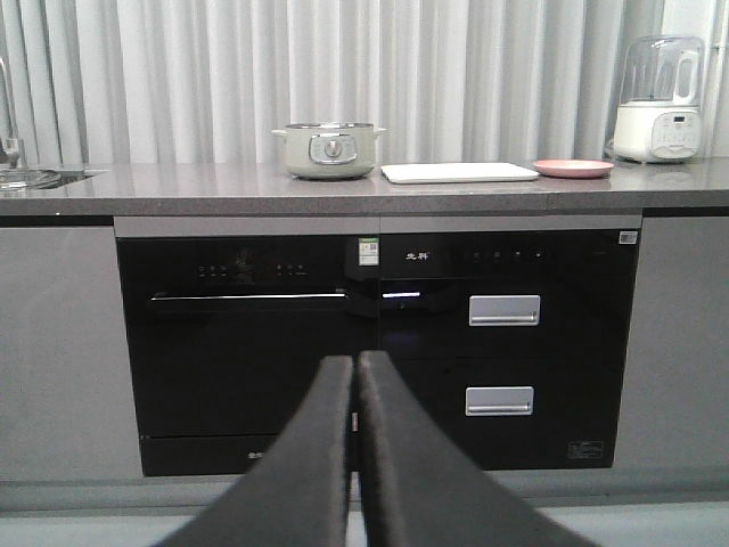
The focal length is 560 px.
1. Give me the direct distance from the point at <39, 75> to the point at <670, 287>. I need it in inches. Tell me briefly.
distance from the point at <39, 75> to the point at <670, 287> is roughly 73.8 inches
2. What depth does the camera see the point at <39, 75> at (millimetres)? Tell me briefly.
In this image, the depth of the point at <39, 75> is roughly 1770 millimetres.
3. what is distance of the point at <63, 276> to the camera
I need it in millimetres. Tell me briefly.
From the viewpoint of this photo, the point at <63, 276> is 1268 millimetres away.
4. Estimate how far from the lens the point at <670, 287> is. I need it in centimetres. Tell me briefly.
The point at <670, 287> appears at a camera distance of 131.8 centimetres.
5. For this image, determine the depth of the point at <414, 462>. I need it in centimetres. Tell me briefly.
In this image, the depth of the point at <414, 462> is roughly 7.7 centimetres.
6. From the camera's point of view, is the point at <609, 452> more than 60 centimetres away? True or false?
True.
